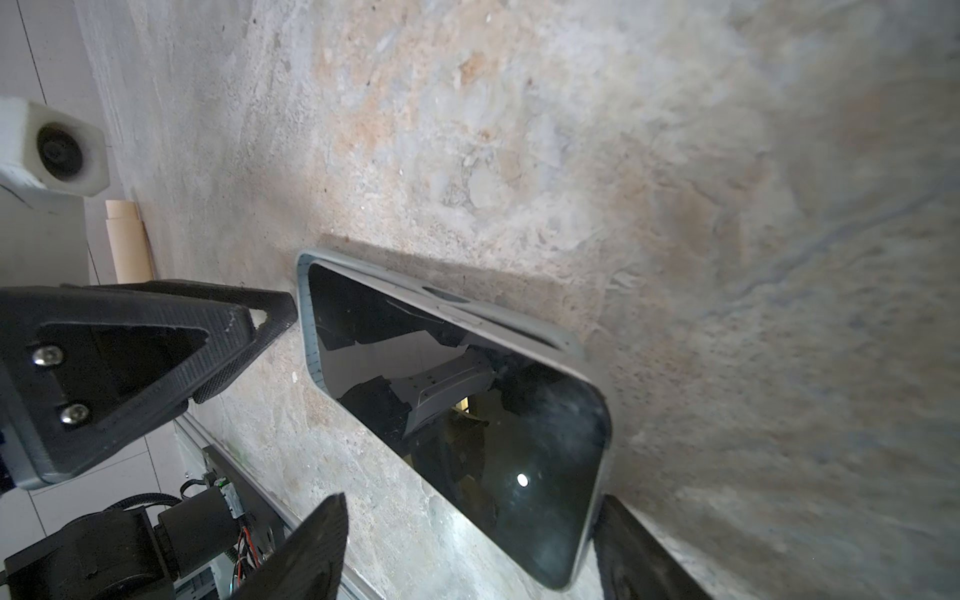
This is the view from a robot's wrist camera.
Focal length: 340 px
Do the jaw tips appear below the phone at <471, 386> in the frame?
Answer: yes
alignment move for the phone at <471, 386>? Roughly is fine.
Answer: 0 centimetres to the right; 2 centimetres up
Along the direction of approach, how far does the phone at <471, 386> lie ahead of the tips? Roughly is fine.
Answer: 3 centimetres
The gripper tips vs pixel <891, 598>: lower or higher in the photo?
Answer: higher
